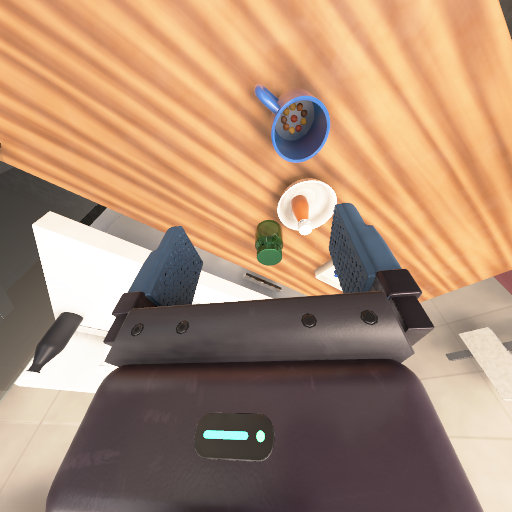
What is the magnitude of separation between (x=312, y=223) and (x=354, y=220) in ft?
1.113

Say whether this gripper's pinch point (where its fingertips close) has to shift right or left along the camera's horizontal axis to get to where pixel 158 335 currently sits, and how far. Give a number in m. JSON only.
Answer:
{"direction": "left", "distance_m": 0.036}

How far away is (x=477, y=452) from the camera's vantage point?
106.4 cm

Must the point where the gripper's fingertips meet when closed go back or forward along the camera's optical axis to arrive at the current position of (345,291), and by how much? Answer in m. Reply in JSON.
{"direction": "back", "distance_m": 0.026}

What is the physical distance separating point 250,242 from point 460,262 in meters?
0.616

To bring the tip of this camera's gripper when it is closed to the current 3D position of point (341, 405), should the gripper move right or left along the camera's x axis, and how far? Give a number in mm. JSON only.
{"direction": "right", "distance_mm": 18}

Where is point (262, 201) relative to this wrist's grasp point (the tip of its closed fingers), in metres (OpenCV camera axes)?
(0.013, -0.109, 0.294)

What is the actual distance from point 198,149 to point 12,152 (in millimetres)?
356

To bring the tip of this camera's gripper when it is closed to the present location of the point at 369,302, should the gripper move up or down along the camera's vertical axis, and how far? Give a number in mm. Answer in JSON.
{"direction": "down", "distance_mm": 27}

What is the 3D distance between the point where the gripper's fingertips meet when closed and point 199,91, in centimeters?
29.8

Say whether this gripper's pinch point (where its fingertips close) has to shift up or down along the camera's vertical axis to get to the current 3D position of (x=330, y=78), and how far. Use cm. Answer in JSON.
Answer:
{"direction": "up", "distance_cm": 24.3}

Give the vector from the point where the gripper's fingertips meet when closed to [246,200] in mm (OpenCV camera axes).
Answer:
(-23, -111, 293)

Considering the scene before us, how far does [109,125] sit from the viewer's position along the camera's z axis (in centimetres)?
32.4

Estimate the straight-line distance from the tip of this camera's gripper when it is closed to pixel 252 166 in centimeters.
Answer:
28.7

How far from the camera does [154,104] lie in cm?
30.2

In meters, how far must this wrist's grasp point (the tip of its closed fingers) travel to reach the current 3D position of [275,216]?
0.336

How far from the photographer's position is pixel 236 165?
36.8 centimetres

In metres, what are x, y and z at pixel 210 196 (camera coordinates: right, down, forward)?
(-0.100, -0.131, 0.419)

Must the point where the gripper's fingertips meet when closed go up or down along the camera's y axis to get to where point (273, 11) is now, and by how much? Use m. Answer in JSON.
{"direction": "up", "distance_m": 0.285}

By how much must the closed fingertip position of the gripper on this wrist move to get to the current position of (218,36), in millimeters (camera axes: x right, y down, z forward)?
(-51, -273, 117)
